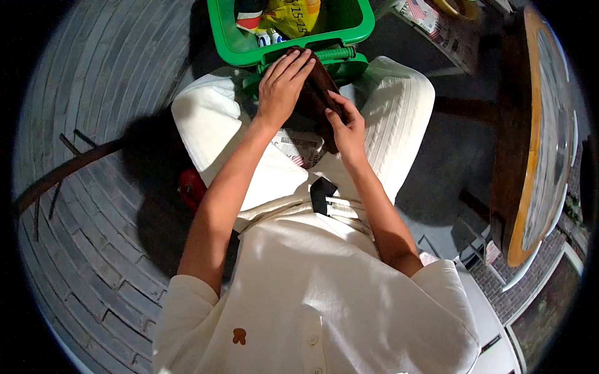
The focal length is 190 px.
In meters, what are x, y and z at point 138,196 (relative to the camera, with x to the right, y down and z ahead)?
(-0.649, 0.049, 0.536)

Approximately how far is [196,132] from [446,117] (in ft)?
4.291

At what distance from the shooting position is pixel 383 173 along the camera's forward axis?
425 millimetres

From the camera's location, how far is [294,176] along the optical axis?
470 mm

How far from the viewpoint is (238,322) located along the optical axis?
0.179 metres

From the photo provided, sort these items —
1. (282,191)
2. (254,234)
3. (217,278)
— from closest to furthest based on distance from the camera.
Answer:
(217,278) < (254,234) < (282,191)

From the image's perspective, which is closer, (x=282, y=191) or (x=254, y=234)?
(x=254, y=234)

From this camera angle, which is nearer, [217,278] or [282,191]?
[217,278]

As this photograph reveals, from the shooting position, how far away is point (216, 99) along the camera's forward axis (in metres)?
0.405

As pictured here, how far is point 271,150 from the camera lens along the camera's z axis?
1.534 feet

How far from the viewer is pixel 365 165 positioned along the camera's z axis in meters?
0.364

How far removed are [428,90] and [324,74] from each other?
260mm

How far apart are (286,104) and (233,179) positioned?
0.590 ft

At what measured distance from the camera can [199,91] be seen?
1.219 ft

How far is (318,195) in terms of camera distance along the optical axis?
417 mm

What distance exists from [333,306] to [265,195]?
0.316 m

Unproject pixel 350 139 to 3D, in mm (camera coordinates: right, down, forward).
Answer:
(89, -86, 355)

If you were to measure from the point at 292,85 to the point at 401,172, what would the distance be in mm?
336

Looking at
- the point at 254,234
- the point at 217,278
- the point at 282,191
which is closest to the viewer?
the point at 217,278

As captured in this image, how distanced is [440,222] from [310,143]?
1.349 meters

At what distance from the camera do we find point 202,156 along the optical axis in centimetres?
39.6

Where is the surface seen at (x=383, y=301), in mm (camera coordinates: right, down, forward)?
(110, 163, 212)
